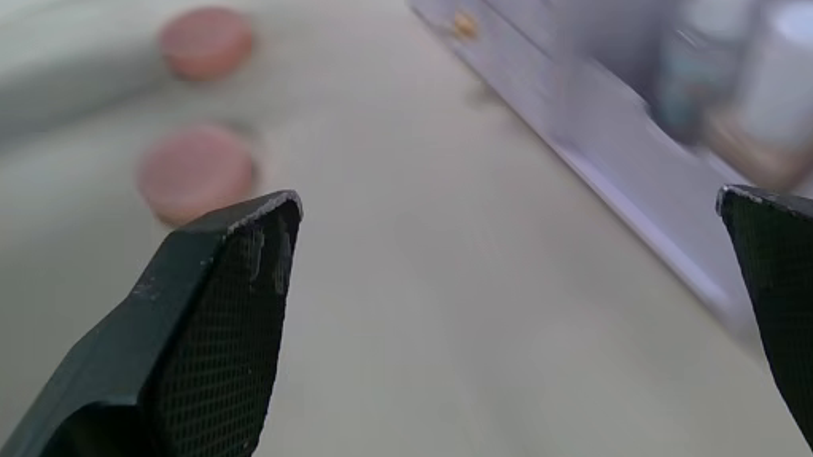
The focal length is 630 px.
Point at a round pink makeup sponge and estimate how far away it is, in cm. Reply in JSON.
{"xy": [198, 172], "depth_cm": 30.9}
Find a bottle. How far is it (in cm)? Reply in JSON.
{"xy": [707, 39], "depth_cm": 22.6}
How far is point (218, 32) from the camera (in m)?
0.386
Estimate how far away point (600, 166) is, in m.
0.286
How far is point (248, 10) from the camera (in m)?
0.427
